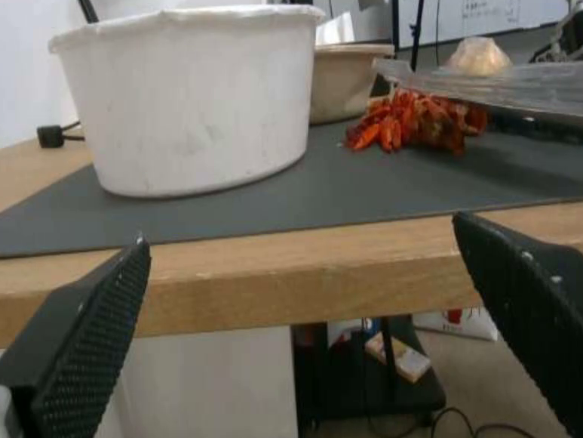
Which is closer: the spot at x=162, y=399, the spot at x=471, y=351?
Answer:
The spot at x=162, y=399
Next, the distance between the spot at x=408, y=363 and the spot at x=162, y=399. Measure in meters.
Answer:
Approx. 0.74 m
Which of the spot at x=248, y=404 and the spot at x=406, y=380 is the camera farther from?
Answer:
The spot at x=406, y=380
Of the spot at x=409, y=260 and the spot at x=396, y=410, is the latter farther from the camera?
Answer:
Yep
Report the depth value at the spot at x=408, y=363. Measure in meters.
Answer:
Approx. 1.18 m
Measure how far the spot at x=248, y=404 and the spot at x=406, y=380 are from each other. Measure in meters.
Answer:
Approx. 0.49 m
how far away is the spot at x=409, y=260 from the spot at x=471, y=351
Measure in meters.
Answer:
Approx. 1.38 m
